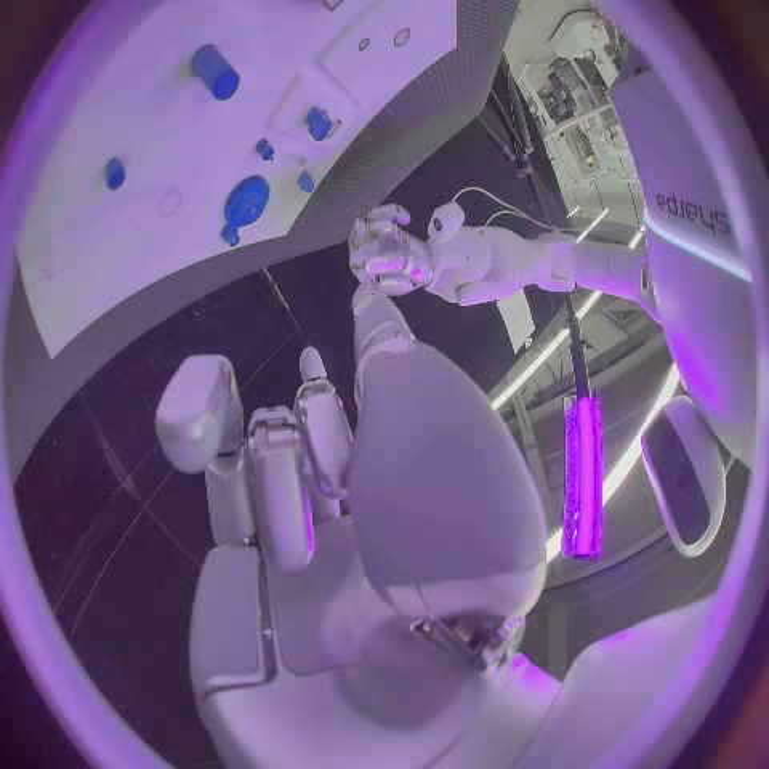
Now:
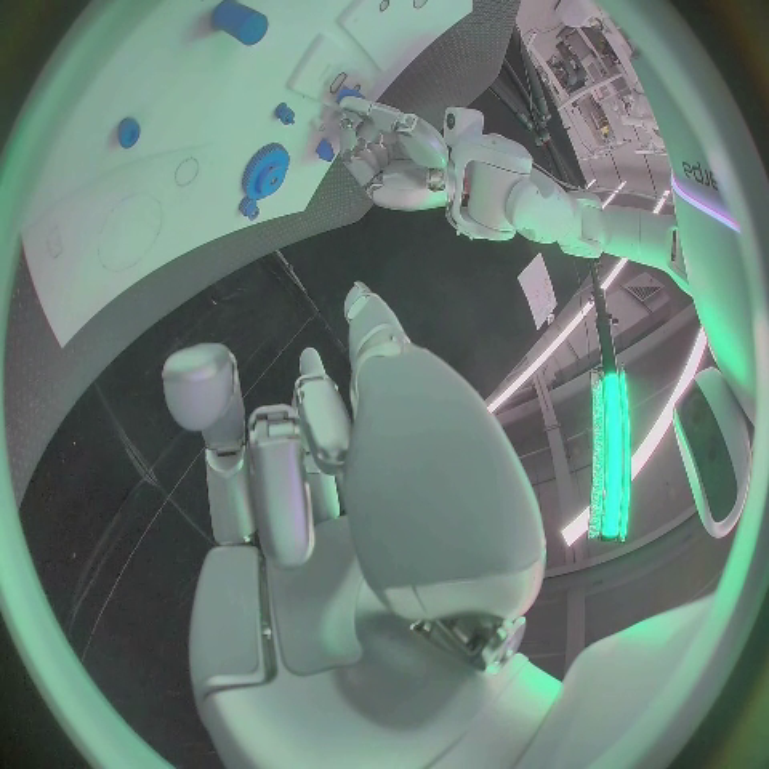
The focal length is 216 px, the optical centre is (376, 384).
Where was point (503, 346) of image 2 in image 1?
[481, 369]
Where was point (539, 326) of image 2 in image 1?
[516, 349]
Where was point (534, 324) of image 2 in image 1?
[511, 348]
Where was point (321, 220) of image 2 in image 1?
[303, 243]
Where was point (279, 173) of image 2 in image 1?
[260, 203]
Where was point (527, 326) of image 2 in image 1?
[505, 349]
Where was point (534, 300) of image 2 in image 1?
[512, 324]
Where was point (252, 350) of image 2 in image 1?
[233, 363]
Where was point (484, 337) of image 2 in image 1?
[462, 359]
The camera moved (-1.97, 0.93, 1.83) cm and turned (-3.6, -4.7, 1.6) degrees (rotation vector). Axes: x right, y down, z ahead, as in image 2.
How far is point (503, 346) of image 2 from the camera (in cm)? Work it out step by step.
Same point in image 1: (481, 369)
Lens distortion: too large to triangulate
Depth ≈ 109.9 cm
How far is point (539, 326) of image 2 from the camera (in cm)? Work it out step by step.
Same point in image 1: (516, 349)
Lens distortion: too large to triangulate
Depth ≈ 103.2 cm
